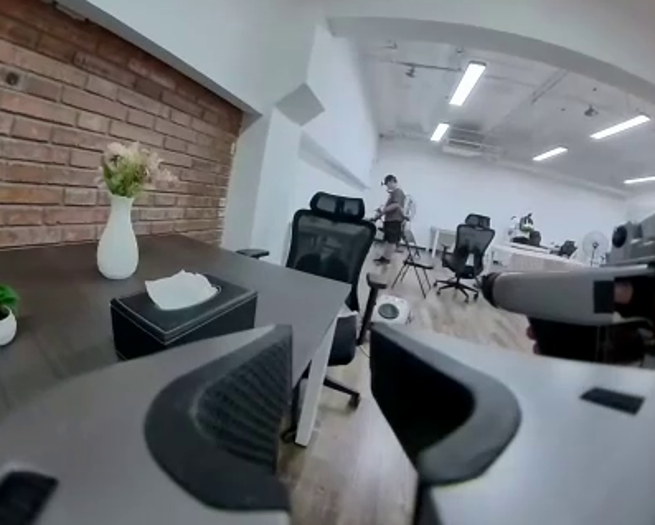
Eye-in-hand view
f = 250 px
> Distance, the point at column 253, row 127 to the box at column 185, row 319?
approximately 1.22 m
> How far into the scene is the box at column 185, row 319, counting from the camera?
approximately 0.31 m
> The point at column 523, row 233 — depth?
approximately 4.38 m
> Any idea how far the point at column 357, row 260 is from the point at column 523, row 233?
approximately 4.89 m
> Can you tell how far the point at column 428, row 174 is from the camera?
approximately 4.63 m
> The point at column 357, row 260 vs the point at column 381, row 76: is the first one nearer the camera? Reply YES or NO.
YES
